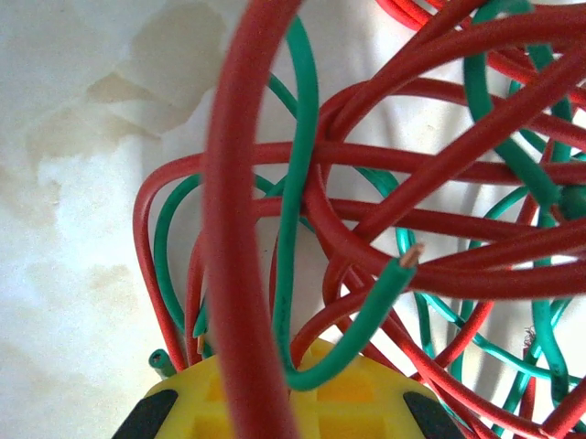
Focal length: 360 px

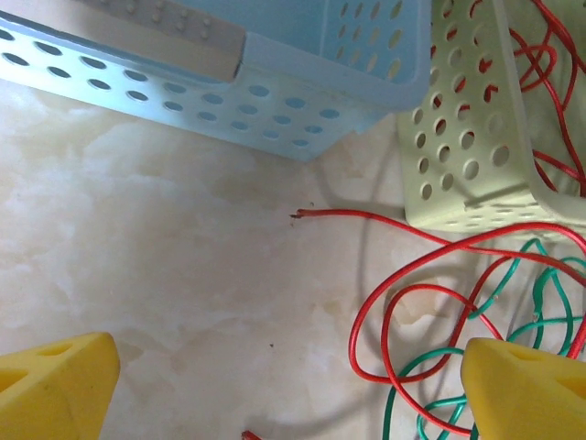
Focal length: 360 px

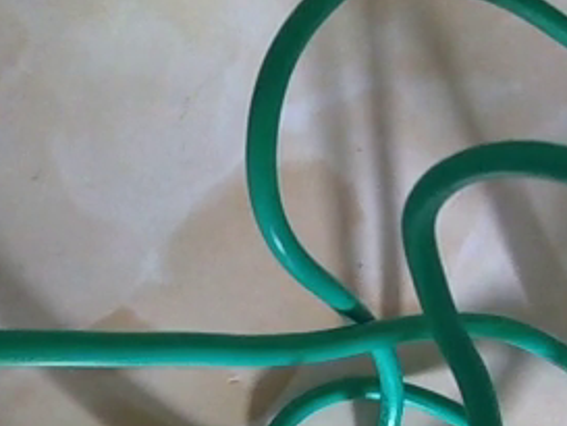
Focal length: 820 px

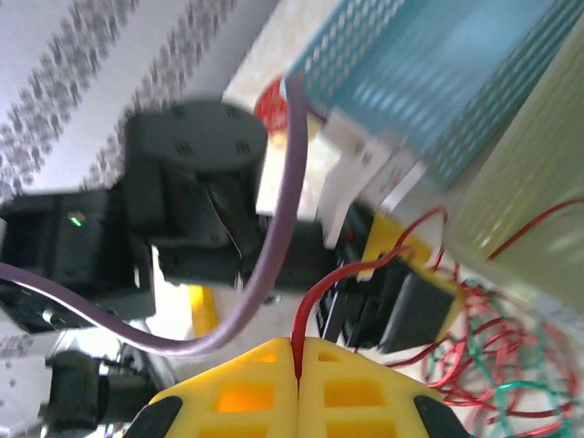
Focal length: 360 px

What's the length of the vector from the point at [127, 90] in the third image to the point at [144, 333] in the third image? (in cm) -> Best guess: 3.0 centimetres.
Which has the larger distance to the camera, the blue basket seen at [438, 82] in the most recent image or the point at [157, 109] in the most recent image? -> The blue basket seen at [438, 82] in the most recent image, I'd say.
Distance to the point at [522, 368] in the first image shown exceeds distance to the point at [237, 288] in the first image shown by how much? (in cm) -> The point at [522, 368] in the first image shown sits 6.5 centimetres further back.
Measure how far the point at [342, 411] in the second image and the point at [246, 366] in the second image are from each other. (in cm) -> It's about 5.3 centimetres.
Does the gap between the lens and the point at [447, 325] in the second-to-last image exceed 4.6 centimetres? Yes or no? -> yes
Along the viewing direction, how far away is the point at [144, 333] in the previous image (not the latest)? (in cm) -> About 10.0 centimetres.
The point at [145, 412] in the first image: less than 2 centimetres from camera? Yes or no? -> no
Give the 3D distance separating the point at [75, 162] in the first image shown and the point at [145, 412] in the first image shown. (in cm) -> Straight line: 6.2 centimetres.
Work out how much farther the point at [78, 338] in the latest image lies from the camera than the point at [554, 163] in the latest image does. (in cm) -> By about 37.4 centimetres.
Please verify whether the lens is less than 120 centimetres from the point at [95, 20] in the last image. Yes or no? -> yes
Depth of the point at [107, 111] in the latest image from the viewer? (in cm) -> Roughly 60.2 centimetres.
